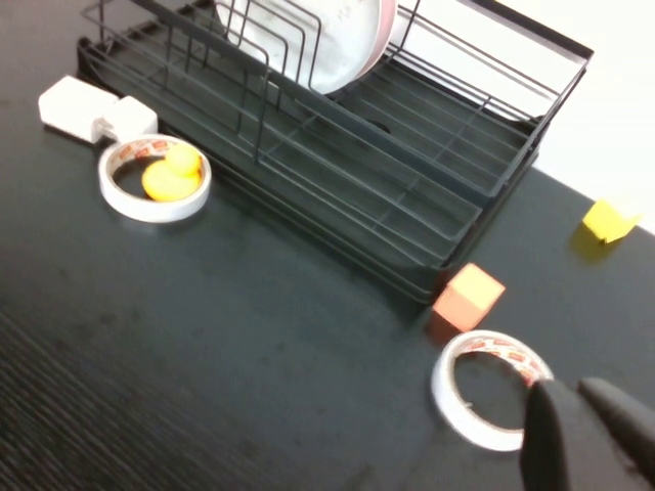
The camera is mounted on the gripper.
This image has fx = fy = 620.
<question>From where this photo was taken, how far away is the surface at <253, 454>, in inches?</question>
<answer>The camera is 16.4 in from the surface at <253, 454>.</answer>
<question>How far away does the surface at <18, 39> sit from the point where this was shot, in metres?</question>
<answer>I'd estimate 0.634 m.</answer>
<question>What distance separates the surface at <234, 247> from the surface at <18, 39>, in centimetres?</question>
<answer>33.4 cm</answer>
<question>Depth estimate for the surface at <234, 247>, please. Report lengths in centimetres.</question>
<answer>Roughly 52.7 cm.</answer>
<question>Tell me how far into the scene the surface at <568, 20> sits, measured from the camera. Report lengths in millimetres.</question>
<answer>635 mm from the camera.</answer>
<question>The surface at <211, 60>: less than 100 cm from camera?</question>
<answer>Yes</answer>
